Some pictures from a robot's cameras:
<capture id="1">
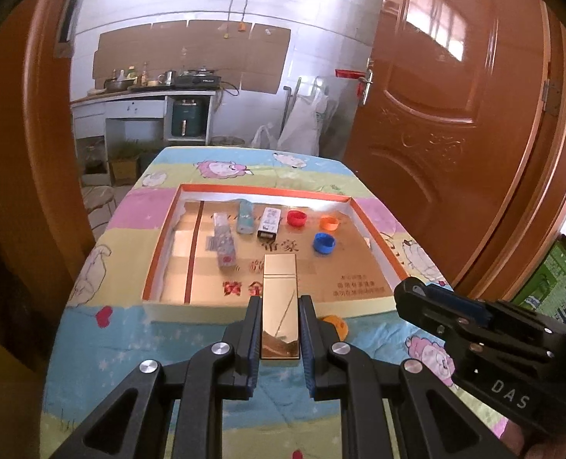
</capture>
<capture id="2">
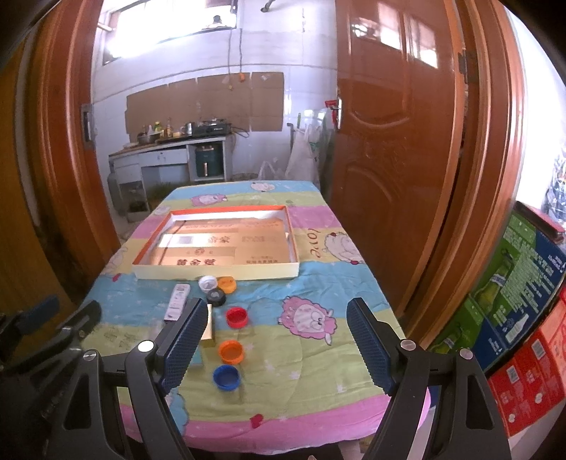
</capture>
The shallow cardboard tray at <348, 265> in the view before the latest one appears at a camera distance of 12.2in.
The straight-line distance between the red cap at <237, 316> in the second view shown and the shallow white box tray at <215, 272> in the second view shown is 3.5in.
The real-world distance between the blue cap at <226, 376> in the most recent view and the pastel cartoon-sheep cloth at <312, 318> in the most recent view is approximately 5.5in.
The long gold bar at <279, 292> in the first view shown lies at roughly 4.6in from the camera.
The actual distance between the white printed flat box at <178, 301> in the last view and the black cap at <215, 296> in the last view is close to 2.4in.
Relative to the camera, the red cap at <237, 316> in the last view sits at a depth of 11.2in.
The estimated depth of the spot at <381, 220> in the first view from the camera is 17.6in.
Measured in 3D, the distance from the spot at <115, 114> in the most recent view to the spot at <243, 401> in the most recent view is 115.8in.
